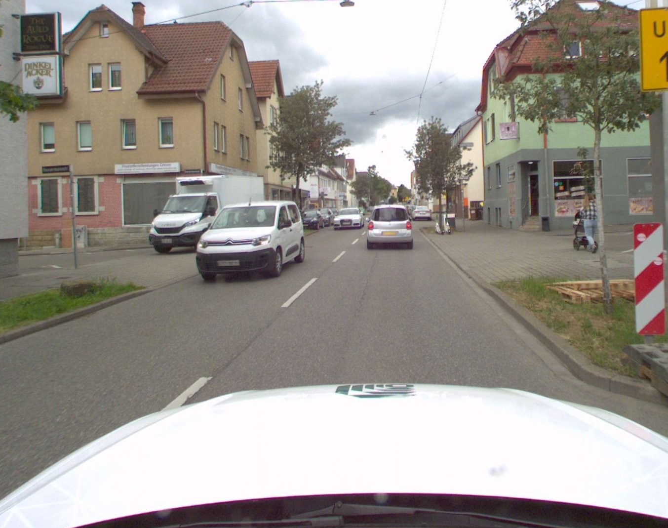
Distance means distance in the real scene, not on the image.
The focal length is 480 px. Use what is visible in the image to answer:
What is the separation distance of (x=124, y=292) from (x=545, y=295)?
7.52 metres

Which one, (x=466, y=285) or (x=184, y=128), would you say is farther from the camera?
(x=184, y=128)

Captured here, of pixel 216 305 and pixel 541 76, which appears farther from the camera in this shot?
pixel 216 305

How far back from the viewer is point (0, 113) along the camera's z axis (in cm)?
647

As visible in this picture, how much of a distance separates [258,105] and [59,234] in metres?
14.2

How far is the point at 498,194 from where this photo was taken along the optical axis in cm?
2822

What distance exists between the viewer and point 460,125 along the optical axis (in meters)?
45.2

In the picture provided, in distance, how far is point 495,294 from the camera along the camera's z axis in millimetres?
7918

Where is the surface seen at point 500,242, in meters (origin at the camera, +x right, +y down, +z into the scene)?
(6.23, -0.79, 17.46)

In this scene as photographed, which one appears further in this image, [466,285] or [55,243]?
[55,243]

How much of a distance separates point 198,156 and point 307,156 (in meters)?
6.47

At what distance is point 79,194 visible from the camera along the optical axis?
2521 centimetres

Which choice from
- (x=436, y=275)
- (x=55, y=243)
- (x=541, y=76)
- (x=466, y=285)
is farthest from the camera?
(x=55, y=243)

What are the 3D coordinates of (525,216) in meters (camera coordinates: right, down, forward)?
(9.70, -2.39, 23.49)

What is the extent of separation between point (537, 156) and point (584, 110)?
17271 mm

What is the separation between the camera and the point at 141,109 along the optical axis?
2416 centimetres

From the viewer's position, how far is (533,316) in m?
6.13

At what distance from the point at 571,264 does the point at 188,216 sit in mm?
13131

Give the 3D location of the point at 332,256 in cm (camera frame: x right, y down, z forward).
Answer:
(-1, -26, 1502)

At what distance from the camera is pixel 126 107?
24.3 metres

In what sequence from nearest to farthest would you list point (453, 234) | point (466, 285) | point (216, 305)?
point (216, 305) < point (466, 285) < point (453, 234)

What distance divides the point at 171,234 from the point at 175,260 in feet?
6.54

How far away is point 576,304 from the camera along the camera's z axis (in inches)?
254
